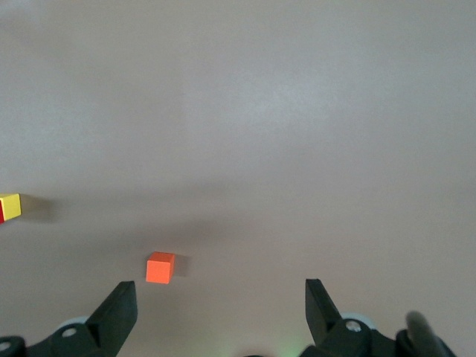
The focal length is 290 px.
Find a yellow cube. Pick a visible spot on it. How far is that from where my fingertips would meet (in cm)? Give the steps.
Where the fingertips would meet: at (220, 284), depth ≈ 16.4 cm
Yellow cube: at (10, 206), depth ≈ 61.5 cm
Forward = object depth - fingertip depth = 61.5 - 16.4 = 45.1 cm
Right of the fingertips ≈ -48.5 cm
Down from the fingertips ≈ -0.2 cm
Distance = √(forward² + right² + down²) = √(45.1² + (-48.5)² + (-0.2)²) = 66.2 cm
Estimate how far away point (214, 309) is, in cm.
68.5
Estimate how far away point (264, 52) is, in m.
0.601
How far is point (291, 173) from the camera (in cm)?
64.0
